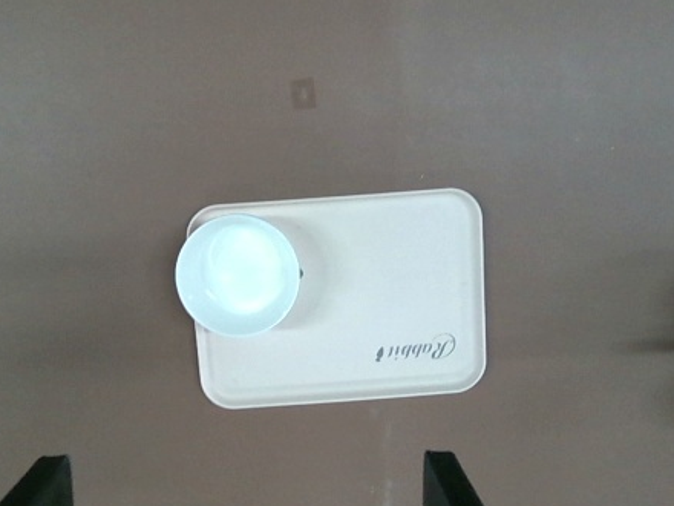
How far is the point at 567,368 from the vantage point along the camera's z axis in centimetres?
66.9

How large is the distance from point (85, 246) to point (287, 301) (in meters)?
0.223

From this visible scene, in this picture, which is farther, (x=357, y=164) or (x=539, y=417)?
(x=539, y=417)

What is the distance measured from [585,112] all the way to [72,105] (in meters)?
0.527

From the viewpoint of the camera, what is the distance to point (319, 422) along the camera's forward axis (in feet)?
2.147

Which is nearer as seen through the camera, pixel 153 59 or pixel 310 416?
pixel 153 59

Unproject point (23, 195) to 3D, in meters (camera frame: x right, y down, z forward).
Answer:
(-0.326, -0.060, 0.590)

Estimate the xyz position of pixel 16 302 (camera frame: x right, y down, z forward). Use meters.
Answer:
(-0.342, 0.053, 0.606)

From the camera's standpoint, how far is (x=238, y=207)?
610mm

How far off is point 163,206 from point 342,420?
30.2 centimetres

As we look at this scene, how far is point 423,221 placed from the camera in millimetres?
629

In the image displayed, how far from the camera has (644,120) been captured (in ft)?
2.082

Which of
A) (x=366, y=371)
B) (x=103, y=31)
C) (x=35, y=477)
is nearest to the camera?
(x=35, y=477)

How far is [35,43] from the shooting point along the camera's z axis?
0.569 m

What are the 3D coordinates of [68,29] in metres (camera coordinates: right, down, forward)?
(-0.270, -0.224, 0.570)

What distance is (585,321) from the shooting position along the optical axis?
663 mm

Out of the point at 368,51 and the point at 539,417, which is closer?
the point at 368,51

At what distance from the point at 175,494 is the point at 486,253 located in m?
0.431

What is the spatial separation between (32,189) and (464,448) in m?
0.542

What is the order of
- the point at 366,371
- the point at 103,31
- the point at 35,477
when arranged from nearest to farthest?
the point at 35,477, the point at 103,31, the point at 366,371

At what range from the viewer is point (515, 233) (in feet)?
2.104

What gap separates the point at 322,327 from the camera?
0.638 m

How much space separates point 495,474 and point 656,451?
0.595 feet
